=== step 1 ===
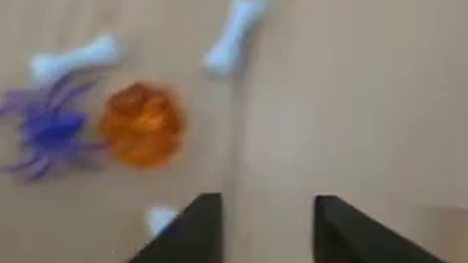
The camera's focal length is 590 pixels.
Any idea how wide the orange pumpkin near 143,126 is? ~0.9 inches
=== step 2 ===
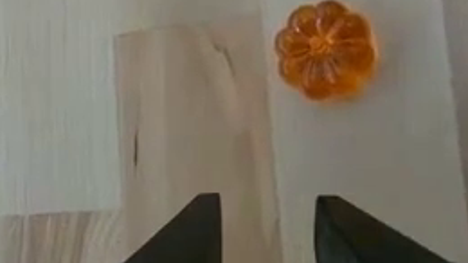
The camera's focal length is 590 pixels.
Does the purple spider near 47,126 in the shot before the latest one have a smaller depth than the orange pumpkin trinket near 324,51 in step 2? nope
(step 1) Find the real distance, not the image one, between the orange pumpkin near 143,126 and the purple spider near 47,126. ~1.0 inches
